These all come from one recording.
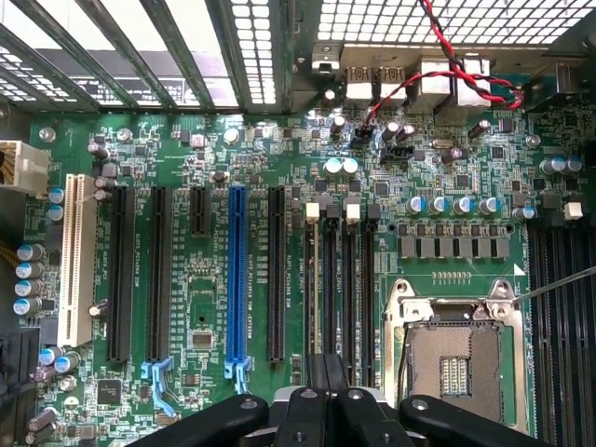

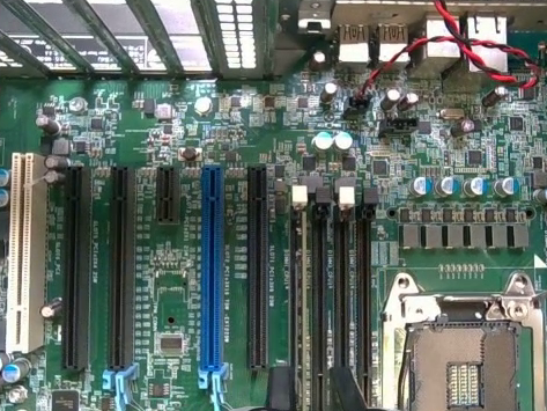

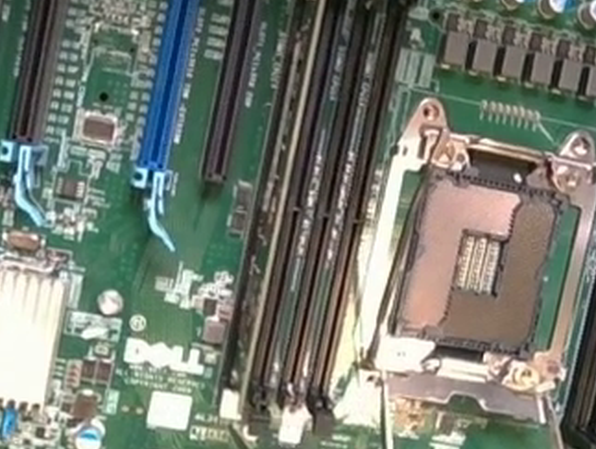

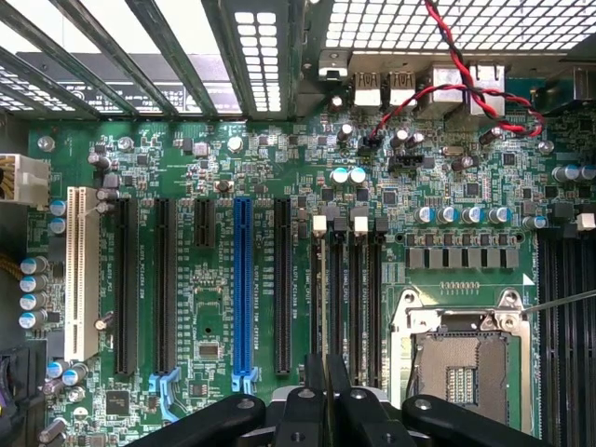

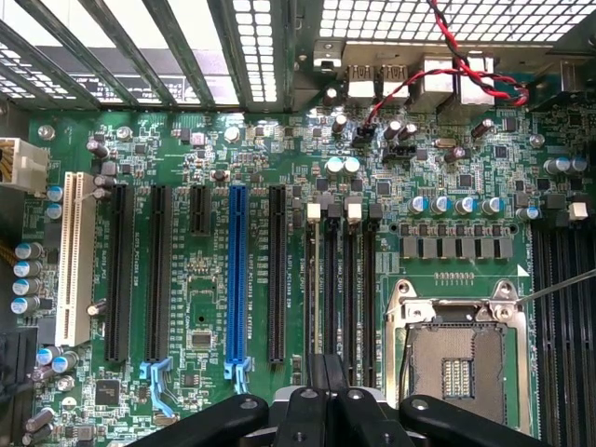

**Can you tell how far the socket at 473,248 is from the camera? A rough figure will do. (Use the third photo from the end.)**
From where the picture was taken, the socket at 473,248 is about 26 centimeters away.

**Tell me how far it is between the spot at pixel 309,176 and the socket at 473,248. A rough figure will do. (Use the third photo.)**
As the crow flies, the spot at pixel 309,176 to the socket at 473,248 is 6 centimeters.

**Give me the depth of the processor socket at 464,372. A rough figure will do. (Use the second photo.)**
The distance from the camera to the processor socket at 464,372 comes out to 21 centimeters.

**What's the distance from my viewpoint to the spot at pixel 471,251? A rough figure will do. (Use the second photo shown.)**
The distance from the camera to the spot at pixel 471,251 is 21 centimeters.

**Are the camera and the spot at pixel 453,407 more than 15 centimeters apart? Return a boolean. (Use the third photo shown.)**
True

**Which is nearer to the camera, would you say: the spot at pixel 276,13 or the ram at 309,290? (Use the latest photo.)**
Comparing the spot at pixel 276,13 and the ram at 309,290, the smaller distance from the camera belongs to the spot at pixel 276,13.

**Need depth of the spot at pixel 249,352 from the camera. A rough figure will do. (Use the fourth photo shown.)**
The spot at pixel 249,352 lies at roughly 19 centimeters from the camera.

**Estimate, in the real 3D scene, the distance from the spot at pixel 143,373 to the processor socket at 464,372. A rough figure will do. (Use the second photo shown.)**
The 3D distance between the spot at pixel 143,373 and the processor socket at 464,372 comes to 15 centimeters.

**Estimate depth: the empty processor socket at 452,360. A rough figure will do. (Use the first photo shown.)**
The empty processor socket at 452,360 lies at roughly 20 centimeters from the camera.

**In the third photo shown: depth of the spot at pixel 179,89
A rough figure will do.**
The z-distance from the camera to the spot at pixel 179,89 is 23 centimeters.

